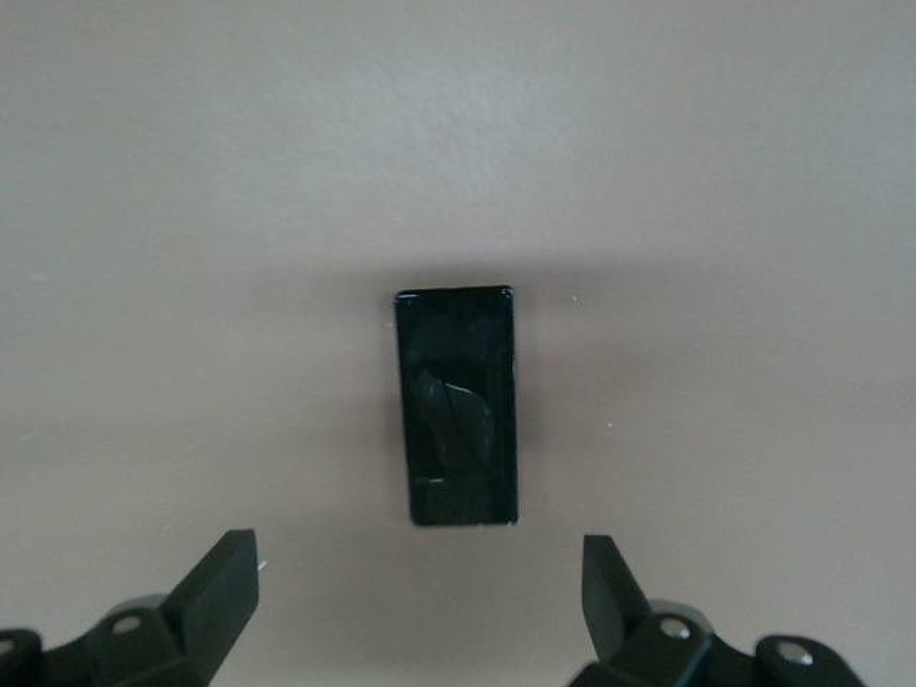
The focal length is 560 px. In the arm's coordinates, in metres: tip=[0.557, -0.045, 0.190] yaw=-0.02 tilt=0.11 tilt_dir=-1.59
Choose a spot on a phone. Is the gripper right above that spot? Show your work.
Phone: at (455, 337)
Where the gripper would land: (441, 374)
Offset right in the image ~ 0.010 m
Offset up in the image ~ 0.024 m
Image right, in the arm's axes = (cos(yaw), sin(yaw)) = (cos(-0.02), sin(-0.02)) = (1.000, -0.020)
Image up, in the arm's axes = (-sin(yaw), cos(yaw)) = (0.020, 1.000)
Move = offset right * image right + offset up * image up = 0.010 * (1.000, -0.020) + 0.024 * (0.020, 1.000) = (0.010, 0.024) m
New position = tip + move = (0.557, -0.045) + (0.010, 0.024) = (0.567, -0.021) m
Distance to move = sqrt(0.010**2 + 0.024**2) = 0.026 m
Lined up (within 0.02 m)? 0.026 >= 0.02, so no
